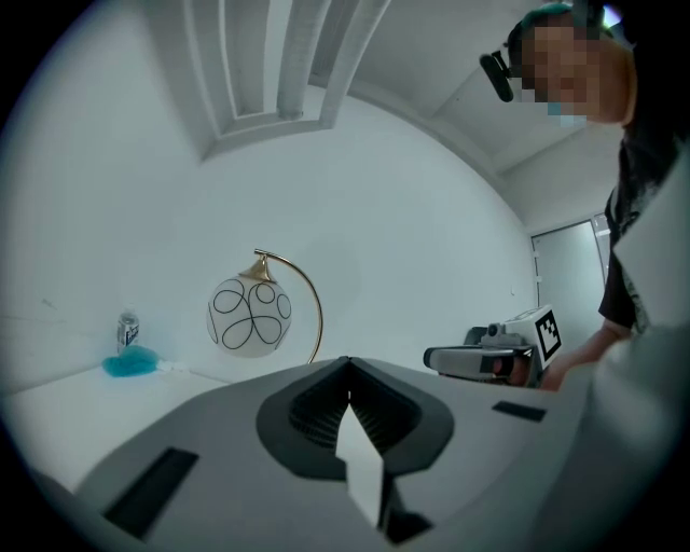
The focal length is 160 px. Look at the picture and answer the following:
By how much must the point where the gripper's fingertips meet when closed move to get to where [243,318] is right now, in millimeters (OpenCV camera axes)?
(-132, -2, 64)

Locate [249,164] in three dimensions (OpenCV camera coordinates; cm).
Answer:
(-39.1, -45.4, 52.8)

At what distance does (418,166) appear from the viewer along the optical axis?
79.6cm

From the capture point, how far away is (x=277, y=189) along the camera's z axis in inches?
21.64

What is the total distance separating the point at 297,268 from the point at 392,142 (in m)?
0.897

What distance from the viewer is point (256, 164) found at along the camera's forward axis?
0.536 m

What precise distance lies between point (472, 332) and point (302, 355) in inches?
34.20

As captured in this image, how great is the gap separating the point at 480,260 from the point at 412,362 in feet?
2.506

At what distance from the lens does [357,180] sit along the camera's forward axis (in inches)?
25.75

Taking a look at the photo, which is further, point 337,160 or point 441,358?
point 337,160

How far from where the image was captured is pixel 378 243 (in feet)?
2.093

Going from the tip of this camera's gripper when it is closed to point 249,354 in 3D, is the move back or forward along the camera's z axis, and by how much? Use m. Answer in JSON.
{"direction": "forward", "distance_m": 0.071}

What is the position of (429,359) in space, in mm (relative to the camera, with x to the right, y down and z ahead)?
(96, 96, 163)

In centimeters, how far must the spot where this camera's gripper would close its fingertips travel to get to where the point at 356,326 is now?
47.3

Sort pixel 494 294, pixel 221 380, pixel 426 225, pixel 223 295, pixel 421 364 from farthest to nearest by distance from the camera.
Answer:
pixel 494 294
pixel 426 225
pixel 421 364
pixel 221 380
pixel 223 295

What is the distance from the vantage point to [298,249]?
0.544 meters

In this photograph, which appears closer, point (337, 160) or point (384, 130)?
point (337, 160)

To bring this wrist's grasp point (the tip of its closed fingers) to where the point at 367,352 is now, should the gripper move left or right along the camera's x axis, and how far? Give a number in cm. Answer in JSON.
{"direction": "right", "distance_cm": 6.9}

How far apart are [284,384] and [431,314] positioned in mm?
744

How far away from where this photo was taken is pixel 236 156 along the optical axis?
0.515 m

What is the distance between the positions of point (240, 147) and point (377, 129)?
2.440 ft

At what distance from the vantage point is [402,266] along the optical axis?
656mm

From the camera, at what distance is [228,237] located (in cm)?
47.9

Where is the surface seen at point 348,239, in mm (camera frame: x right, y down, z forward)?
(10, -136, 602)

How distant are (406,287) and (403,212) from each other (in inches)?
13.51

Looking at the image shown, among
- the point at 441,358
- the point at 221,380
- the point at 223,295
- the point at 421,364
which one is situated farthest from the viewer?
the point at 421,364

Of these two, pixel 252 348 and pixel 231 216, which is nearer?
pixel 252 348
